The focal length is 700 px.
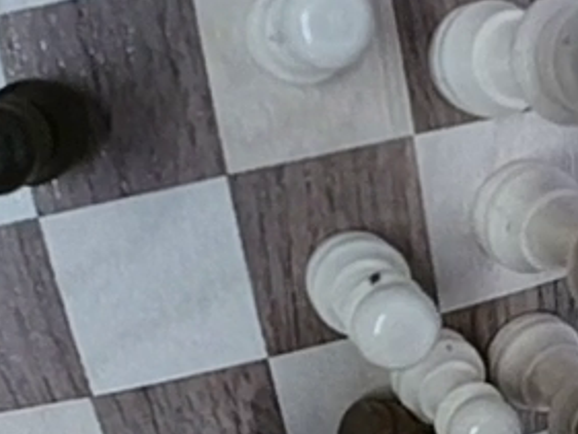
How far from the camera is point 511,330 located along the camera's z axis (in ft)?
0.378

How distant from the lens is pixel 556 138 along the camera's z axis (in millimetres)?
111

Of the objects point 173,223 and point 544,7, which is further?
point 173,223

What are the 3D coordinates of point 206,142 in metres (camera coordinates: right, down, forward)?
(-0.012, -0.011, 0.103)

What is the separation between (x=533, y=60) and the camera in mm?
75

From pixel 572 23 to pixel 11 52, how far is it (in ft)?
0.251

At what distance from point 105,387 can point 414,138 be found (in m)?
0.064

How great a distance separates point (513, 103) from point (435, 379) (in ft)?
0.143

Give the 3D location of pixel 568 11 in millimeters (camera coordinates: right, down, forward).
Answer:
(31, -23, 71)

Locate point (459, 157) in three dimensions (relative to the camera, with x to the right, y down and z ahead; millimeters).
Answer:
(27, -9, 109)

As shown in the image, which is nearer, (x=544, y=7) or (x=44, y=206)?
(x=544, y=7)

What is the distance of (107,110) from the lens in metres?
0.100

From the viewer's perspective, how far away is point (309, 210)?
0.108 meters

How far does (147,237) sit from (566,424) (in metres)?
0.068

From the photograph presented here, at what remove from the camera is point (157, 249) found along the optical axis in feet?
0.346

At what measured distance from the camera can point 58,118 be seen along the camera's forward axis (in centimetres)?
9.1

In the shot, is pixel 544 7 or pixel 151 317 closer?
pixel 544 7

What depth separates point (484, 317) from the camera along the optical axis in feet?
0.382

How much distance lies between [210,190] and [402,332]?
37 millimetres

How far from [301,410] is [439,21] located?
67 millimetres

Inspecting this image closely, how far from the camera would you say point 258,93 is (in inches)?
4.04
